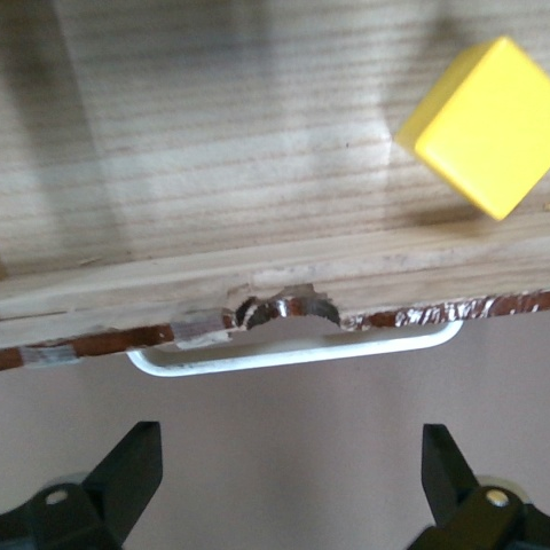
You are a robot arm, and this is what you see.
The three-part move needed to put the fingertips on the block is 76mm to the right, 119mm up and 14mm forward.
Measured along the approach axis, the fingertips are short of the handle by 59mm.
